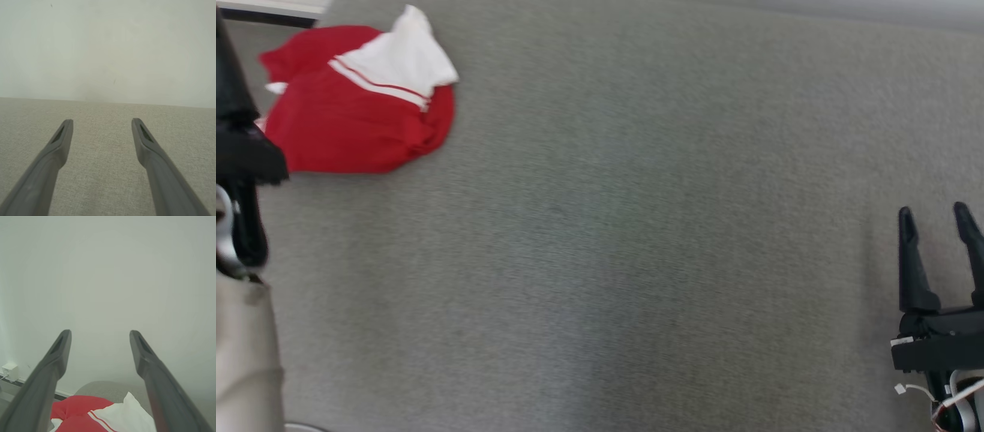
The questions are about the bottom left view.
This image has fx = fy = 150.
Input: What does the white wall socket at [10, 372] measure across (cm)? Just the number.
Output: 9.0
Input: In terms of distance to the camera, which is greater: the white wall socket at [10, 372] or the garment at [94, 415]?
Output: white wall socket
